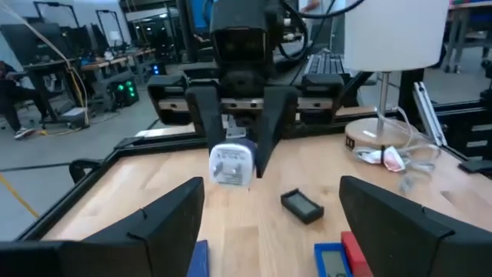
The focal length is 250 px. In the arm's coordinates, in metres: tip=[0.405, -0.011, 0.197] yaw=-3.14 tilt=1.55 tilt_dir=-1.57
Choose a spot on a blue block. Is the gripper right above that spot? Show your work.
Blue block: pixel (198, 265)
Going straight down, the gripper lands: below the image
Error right in the image ~ -0.091 m
Error up in the image ~ 0.125 m
Image right, in the arm's axes = (cos(yaw), sin(yaw)) = (cos(-3.14), sin(-3.14)) = (-1.000, -0.002)
Image up, in the arm's axes = (-sin(yaw), cos(yaw)) = (0.002, -1.000)
Move = error right * image right + error up * image up = -0.091 * (-1.000, -0.002) + 0.125 * (0.002, -1.000) = (0.091, -0.125) m
New position = tip + move = (0.405, -0.011) + (0.091, -0.125) = (0.496, -0.136) m
Distance to move = sqrt(0.091**2 + (-0.125)**2) = 0.155 m
Lined up (within 0.02 m)? 0.155 >= 0.02, so no
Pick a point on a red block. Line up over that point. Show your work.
Red block: pixel (357, 264)
Going straight down, the gripper lands: below the image
Error right in the image ~ 0.089 m
Error up in the image ~ 0.109 m
Image right, in the arm's axes = (cos(yaw), sin(yaw)) = (cos(-3.14), sin(-3.14)) = (-1.000, -0.002)
Image up, in the arm's axes = (-sin(yaw), cos(yaw)) = (0.002, -1.000)
Move = error right * image right + error up * image up = 0.089 * (-1.000, -0.002) + 0.109 * (0.002, -1.000) = (-0.089, -0.109) m
New position = tip + move = (0.405, -0.011) + (-0.089, -0.109) = (0.316, -0.120) m
Distance to move = sqrt((-0.089)**2 + (-0.109)**2) = 0.141 m
Lined up before moving (within 0.02 m)? 0.141 >= 0.02, so no
